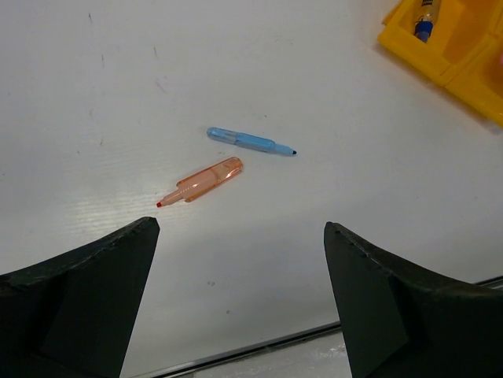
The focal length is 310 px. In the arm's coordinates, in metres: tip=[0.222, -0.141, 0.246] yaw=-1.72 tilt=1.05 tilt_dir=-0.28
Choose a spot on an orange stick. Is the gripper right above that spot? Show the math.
Orange stick: pixel (202, 179)
Where the gripper would land: (205, 233)
Gap right in the picture ≈ -0.006 m
Gap up in the picture ≈ 0.063 m
Picture right, in the arm's axes = (cos(yaw), sin(yaw)) = (cos(-1.72), sin(-1.72)) = (-0.149, -0.989)
Picture up, in the arm's axes = (-sin(yaw), cos(yaw)) = (0.989, -0.149)
Move = gap right * picture right + gap up * picture up = -0.006 * (-0.149, -0.989) + 0.063 * (0.989, -0.149) = (0.063, -0.003) m
New position = tip + move = (0.222, -0.141) + (0.063, -0.003) = (0.285, -0.144) m
Length of the move = sqrt(0.063^2 + (-0.003)^2) = 0.063 m
Lined up (within 0.02 m)? 0.063 >= 0.02, so no
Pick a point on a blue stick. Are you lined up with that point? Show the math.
Blue stick: pixel (249, 142)
Where the gripper would land: (205, 233)
Gap right in the picture ≈ 0.049 m
Gap up in the picture ≈ 0.112 m
Picture right, in the arm's axes = (cos(yaw), sin(yaw)) = (cos(-1.72), sin(-1.72)) = (-0.149, -0.989)
Picture up, in the arm's axes = (-sin(yaw), cos(yaw)) = (0.989, -0.149)
Move = gap right * picture right + gap up * picture up = 0.049 * (-0.149, -0.989) + 0.112 * (0.989, -0.149) = (0.103, -0.065) m
New position = tip + move = (0.222, -0.141) + (0.103, -0.065) = (0.325, -0.206) m
Length of the move = sqrt(0.103^2 + (-0.065)^2) = 0.122 m
Lined up (within 0.02 m)? 0.122 >= 0.02, so no
